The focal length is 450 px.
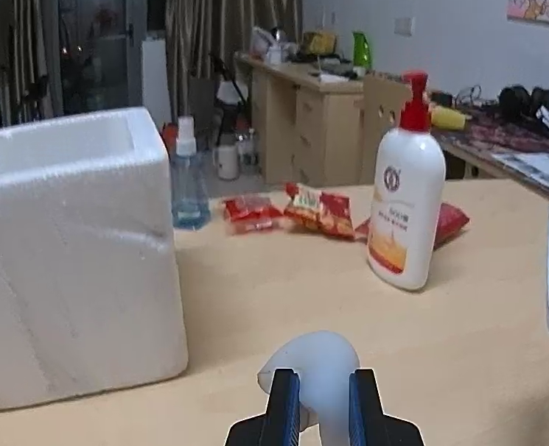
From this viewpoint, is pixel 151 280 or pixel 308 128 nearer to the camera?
pixel 151 280

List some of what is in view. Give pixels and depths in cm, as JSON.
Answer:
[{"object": "lotion bottle", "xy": [407, 210], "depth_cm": 38.1}, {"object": "table", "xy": [466, 342], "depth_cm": 34.1}, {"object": "white foam box", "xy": [45, 253], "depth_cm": 23.6}]

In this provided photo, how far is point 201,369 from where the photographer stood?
31.8 cm

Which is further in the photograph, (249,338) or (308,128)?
(308,128)

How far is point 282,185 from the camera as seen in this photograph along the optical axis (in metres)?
2.78

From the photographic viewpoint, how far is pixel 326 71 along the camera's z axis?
90.96 inches

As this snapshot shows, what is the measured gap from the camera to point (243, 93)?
3038 millimetres

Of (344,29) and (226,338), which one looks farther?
(344,29)

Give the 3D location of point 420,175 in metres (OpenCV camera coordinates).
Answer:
(0.121, -0.041, 0.365)

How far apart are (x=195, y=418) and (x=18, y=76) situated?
3670 millimetres

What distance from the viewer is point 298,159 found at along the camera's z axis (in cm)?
214.6

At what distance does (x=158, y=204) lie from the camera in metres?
0.25

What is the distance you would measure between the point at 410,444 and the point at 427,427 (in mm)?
208

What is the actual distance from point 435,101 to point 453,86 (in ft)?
1.46

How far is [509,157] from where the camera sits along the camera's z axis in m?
0.87

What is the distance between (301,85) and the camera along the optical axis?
6.325ft

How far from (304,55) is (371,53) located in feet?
1.60

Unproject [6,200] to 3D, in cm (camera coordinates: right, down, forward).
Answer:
(-14.6, -1.5, 21.6)
